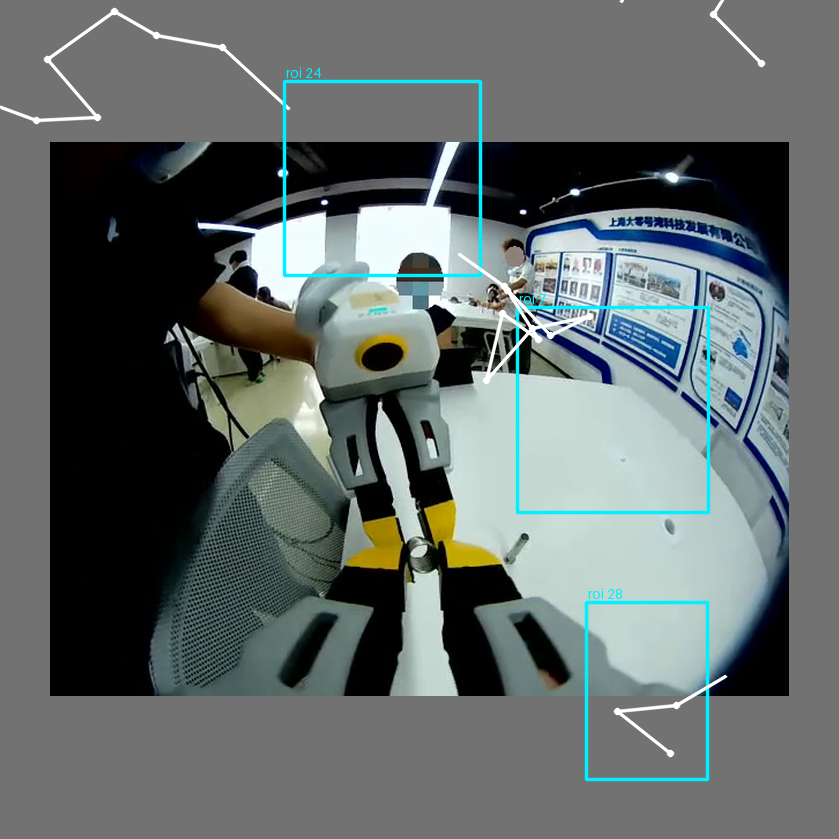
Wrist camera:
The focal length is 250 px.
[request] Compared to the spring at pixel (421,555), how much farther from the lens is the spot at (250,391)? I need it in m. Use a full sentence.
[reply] Along the optical axis, the spot at (250,391) is offset behind the spring at pixel (421,555) by 2.28 m.
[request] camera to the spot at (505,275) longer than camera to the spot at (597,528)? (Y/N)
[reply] Y
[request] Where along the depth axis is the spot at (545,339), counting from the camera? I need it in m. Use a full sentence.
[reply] The image puts the spot at (545,339) at a depth of 3.57 m.
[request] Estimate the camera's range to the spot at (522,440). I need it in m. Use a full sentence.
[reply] The spot at (522,440) sits 0.50 m from the camera.
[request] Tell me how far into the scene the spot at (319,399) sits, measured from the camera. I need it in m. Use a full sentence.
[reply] The scene depth at the spot at (319,399) is 2.25 m.
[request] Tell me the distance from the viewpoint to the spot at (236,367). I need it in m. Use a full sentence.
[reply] The spot at (236,367) sits 2.84 m from the camera.
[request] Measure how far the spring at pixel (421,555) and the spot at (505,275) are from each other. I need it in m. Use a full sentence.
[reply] The distance of the spring at pixel (421,555) from the spot at (505,275) is about 5.05 m.
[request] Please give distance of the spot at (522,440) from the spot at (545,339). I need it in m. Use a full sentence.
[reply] The distance of the spot at (522,440) from the spot at (545,339) is about 3.89 m.
